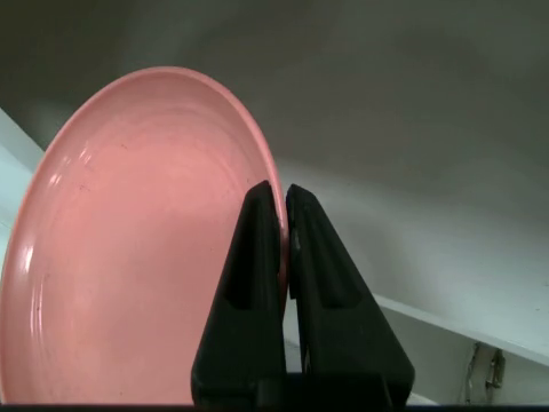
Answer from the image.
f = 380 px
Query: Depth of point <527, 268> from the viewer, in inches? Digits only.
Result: 8
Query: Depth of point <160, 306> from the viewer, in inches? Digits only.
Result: 6
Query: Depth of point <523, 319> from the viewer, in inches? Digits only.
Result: 8
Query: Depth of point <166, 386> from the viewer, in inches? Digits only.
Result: 6
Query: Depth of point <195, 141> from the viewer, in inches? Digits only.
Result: 6
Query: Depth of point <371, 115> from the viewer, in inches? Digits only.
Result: 11
